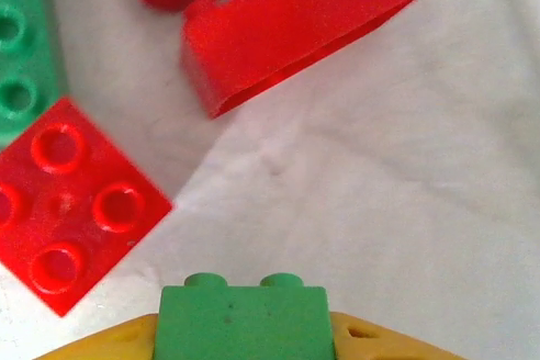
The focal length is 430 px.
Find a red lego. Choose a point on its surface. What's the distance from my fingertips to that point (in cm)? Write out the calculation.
Where the fingertips would meet: pixel (244, 339), depth ≈ 9.3 cm
Red lego: pixel (60, 205), depth ≈ 8.1 cm
Forward = object depth - fingertip depth = 8.1 - 9.3 = -1.2 cm
Right of the fingertips ≈ -3.5 cm
Down from the fingertips ≈ -3.0 cm
Distance = sqrt(forward^2 + right^2 + down^2) = sqrt((-1.2)^2 + (-3.5)^2 + (-3.0)^2) = 4.8 cm
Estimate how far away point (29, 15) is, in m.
0.101
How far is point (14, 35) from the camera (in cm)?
10.0
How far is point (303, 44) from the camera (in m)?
0.099
